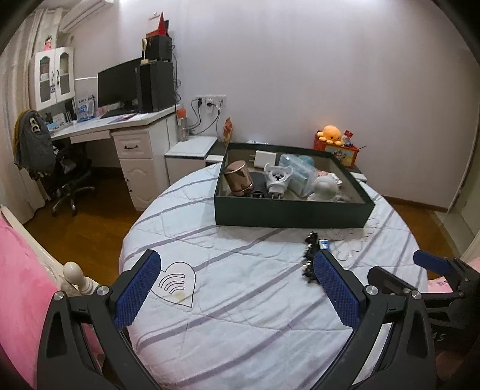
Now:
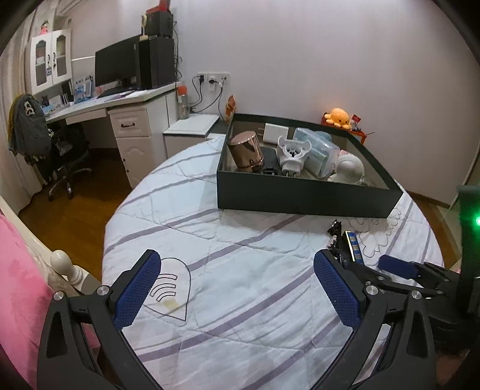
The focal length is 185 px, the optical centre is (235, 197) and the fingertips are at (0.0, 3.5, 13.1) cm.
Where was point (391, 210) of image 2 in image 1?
[366, 221]
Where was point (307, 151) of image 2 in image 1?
[289, 175]
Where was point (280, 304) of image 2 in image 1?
[263, 294]
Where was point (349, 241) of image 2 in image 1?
[322, 248]
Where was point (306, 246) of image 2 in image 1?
[286, 252]
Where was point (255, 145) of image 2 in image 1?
[245, 172]
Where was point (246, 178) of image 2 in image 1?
[238, 201]
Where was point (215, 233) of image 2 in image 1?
[214, 244]
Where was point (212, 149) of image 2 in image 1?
[211, 175]
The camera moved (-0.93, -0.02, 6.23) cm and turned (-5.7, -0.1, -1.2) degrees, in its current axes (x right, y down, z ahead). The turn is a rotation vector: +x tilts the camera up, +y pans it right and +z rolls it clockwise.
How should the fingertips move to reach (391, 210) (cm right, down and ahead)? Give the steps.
Match in image 1: (366, 221)
Lens distortion: too large to triangulate
Depth by eye: about 21.9 cm
Right of the camera: about 25.1 cm
Down from the camera: about 2.1 cm
Offset = (right, down, depth) - fingertips = (25.1, 2.1, 21.9) - (0.0, 3.5, 13.1) = (25.1, -1.4, 8.8) cm
Is that point where the fingertips would close? no
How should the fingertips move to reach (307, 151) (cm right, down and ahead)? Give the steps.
Match in image 1: (289, 175)
Lens distortion: too large to triangulate
Depth by eye: about 26.5 cm
Right of the camera: about 11.1 cm
Down from the camera: about -7.1 cm
Offset = (right, down, depth) - fingertips = (11.1, -7.1, 26.5) - (0.0, 3.5, 13.1) = (11.1, -10.6, 13.4) cm
Is that point where the fingertips would close? no
